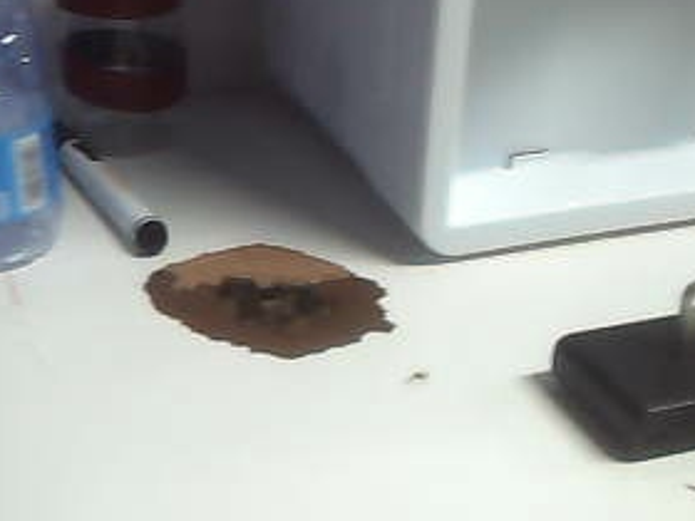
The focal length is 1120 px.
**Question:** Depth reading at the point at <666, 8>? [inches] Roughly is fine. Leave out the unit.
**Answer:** 20

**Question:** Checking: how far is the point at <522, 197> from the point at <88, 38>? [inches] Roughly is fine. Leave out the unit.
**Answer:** 9

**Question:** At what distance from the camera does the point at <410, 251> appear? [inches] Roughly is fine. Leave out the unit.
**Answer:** 20

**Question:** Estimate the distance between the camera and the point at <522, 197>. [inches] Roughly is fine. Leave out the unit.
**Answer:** 20

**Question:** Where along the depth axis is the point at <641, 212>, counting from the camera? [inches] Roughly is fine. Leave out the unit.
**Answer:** 20

